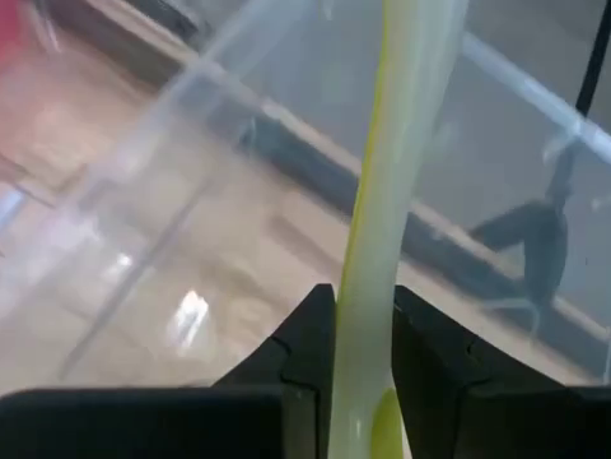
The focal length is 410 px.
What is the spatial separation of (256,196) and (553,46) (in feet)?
7.293

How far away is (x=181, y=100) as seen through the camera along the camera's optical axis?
0.286 metres

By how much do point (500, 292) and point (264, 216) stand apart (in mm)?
183

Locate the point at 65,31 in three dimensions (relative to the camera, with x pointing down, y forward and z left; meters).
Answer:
(-0.130, 0.279, 0.158)

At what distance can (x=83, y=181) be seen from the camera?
0.831ft

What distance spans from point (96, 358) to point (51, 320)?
31 mm

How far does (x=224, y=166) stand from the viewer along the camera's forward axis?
28.1 cm

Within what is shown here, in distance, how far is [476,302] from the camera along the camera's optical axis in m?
0.305

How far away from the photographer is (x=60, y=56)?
0.894 feet

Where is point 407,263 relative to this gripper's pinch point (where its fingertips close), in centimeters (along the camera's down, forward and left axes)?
(0.5, 19.0, -5.9)

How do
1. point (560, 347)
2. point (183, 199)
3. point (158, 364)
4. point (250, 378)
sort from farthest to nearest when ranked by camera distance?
point (560, 347), point (183, 199), point (158, 364), point (250, 378)

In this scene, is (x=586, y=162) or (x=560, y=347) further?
(x=560, y=347)

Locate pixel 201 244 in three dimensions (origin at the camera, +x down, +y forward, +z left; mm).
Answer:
(9, 262, 64)

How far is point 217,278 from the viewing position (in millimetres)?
258

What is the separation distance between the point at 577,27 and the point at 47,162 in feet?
8.348

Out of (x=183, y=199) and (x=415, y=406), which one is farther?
(x=183, y=199)

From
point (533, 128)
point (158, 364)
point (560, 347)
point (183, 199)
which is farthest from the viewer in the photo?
point (560, 347)

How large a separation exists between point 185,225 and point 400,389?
202 mm

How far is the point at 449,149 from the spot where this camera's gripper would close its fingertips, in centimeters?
13.7

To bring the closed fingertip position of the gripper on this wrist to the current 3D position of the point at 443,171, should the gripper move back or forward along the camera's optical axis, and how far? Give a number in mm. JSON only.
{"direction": "forward", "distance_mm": 124}

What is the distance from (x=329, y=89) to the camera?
223 millimetres

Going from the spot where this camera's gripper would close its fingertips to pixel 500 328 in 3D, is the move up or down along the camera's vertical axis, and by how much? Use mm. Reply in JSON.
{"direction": "down", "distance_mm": 55}

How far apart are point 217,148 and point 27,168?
110mm

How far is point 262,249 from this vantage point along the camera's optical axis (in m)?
0.272

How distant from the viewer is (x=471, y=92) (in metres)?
0.179

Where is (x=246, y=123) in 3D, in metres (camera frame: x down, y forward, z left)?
(-0.074, 0.291, 0.041)

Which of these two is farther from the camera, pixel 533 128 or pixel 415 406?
pixel 533 128
